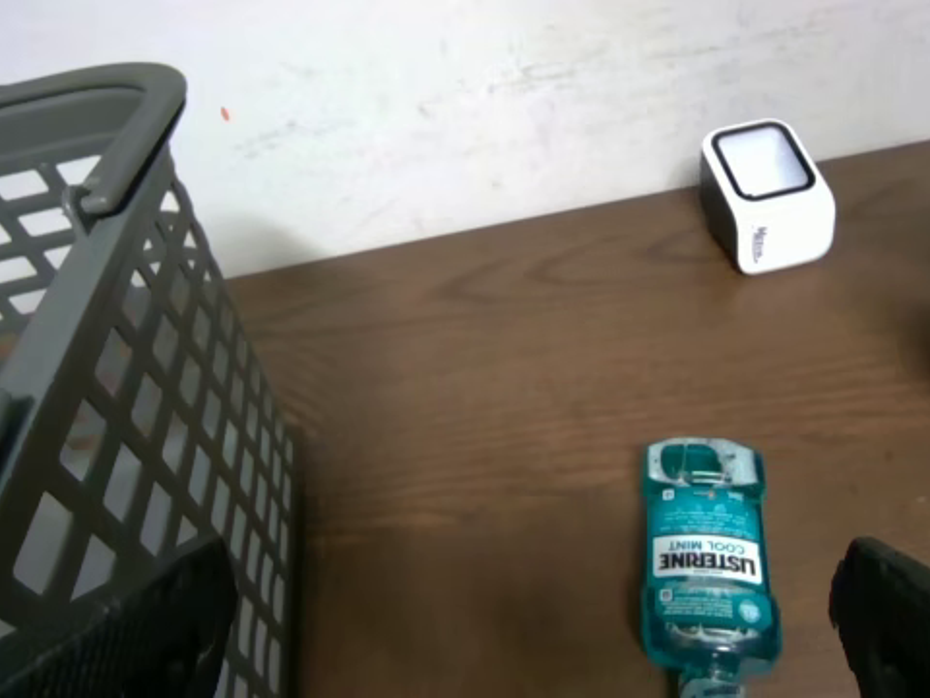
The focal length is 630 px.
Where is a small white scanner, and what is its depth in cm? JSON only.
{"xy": [766, 196], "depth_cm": 52.9}
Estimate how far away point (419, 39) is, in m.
0.55
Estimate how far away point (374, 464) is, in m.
0.47
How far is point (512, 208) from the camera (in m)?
0.67
